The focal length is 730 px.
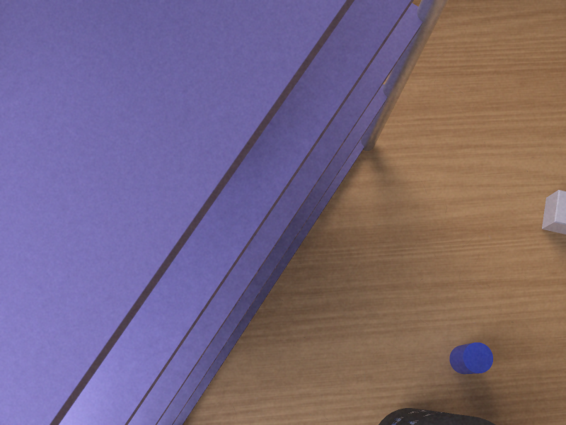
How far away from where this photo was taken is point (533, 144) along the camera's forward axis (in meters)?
0.917

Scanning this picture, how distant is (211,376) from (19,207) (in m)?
0.631

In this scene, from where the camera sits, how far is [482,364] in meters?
0.795

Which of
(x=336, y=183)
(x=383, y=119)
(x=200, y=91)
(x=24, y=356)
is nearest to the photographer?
(x=24, y=356)

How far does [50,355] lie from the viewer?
0.211 metres

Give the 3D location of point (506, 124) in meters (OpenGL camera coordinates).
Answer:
(0.281, 0.111, -0.921)

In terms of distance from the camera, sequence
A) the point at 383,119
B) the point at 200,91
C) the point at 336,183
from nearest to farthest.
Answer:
1. the point at 200,91
2. the point at 383,119
3. the point at 336,183

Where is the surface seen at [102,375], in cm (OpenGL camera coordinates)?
(-9.0, -8.0, -36.3)

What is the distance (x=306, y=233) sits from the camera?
2.842ft

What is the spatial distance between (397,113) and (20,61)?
728mm

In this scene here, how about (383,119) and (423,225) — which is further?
(423,225)

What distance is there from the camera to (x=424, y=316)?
861 mm

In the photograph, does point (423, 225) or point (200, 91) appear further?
point (423, 225)

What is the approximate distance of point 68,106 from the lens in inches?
9.00

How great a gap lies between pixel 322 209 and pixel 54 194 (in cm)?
66.2

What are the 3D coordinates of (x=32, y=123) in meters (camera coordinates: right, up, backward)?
(-0.077, 0.027, -0.227)

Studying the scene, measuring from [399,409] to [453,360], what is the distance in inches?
3.27

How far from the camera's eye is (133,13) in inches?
9.32

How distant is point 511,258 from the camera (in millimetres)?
882

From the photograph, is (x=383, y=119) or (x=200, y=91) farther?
(x=383, y=119)

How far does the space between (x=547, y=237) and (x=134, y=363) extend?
658 mm

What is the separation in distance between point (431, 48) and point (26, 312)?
811 millimetres

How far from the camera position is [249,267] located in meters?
0.537
